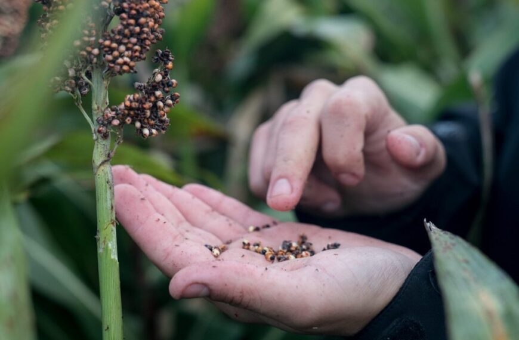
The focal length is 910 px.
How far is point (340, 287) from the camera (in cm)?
48.7
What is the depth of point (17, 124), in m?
0.411
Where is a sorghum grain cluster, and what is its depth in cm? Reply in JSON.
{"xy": [286, 249], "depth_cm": 54.9}
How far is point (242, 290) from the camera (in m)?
0.466
